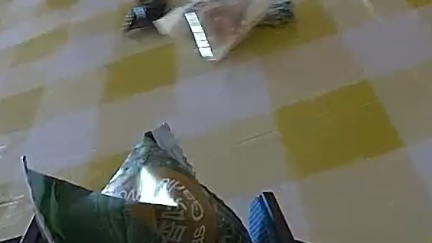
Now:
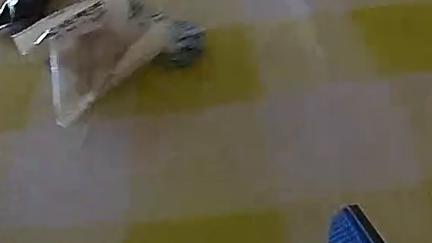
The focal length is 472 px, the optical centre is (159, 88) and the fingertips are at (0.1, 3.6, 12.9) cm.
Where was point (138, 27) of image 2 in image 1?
[245, 3]
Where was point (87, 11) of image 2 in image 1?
out of view
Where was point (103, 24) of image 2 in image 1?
[221, 3]
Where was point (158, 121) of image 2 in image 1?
[274, 56]
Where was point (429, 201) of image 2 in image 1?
out of view
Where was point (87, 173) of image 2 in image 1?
[233, 94]
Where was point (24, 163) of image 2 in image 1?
[184, 99]
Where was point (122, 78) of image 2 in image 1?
[243, 34]
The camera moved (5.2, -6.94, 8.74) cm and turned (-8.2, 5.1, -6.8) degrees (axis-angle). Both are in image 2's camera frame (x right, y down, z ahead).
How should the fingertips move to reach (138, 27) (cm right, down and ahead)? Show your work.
In image 1: (245, 3)
Lens distortion: small
With the camera's turn undone = (245, 3) rotated by (8.2, -5.1, 6.8) degrees = (218, -59)
Parallax in y = -59 - 27 = -86 px
Pixels from centre = -59 - 88 = -147 px
Depth = (focal length × move down - pixels from centre × move ahead) / parallax = (472 × (-6.94) - (-147) × 8.74) / (-86) = (-3275.68 - (-1284.78)) / (-86) = -1990.9 / (-86) = 23.2 cm
Right of the camera = (x - centre x) × depth / focal length = (138 - 159) × 23.2 / 472 = -1.0 cm
Down from the camera = (y - centre y) × depth / focal length = (27 - 88) × 23.2 / 472 = -3.0 cm
From the fingertips = (right, down, depth) - fingertips = (-1.0, -3.0, 23.2) - (0.1, 3.6, 12.9) = (-1.1, -6.6, 10.3) cm
Between the fingers? no
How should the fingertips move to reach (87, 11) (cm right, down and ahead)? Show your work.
In image 1: out of view, so can't triangulate
Depth by eye ≈ 23.2 cm
Right of the camera = (x - centre x) × depth / focal length = (87 - 159) × 23.2 / 472 = -3.5 cm
Down from the camera = (y - centre y) × depth / focal length = (11 - 88) × 23.2 / 472 = -3.8 cm
From the fingertips = (right, down, depth) - fingertips = (-3.5, -3.8, 23.2) - (0.1, 3.6, 12.9) = (-3.6, -7.4, 10.3) cm
Between the fingers? no
